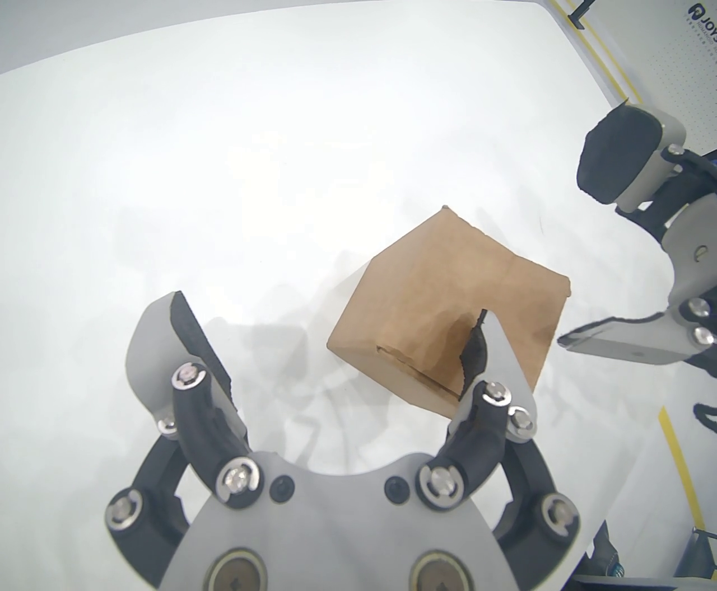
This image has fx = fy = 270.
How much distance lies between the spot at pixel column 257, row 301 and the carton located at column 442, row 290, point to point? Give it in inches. 4.4 in
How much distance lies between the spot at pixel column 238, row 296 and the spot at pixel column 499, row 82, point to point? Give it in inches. 15.2 in
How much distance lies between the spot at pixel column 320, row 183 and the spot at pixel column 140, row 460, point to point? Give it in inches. 8.3 in
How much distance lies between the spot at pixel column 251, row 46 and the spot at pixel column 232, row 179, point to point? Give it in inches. 4.8 in
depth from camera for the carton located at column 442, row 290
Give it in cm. Maybe 12.7 cm.
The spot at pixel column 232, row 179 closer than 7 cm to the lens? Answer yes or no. no
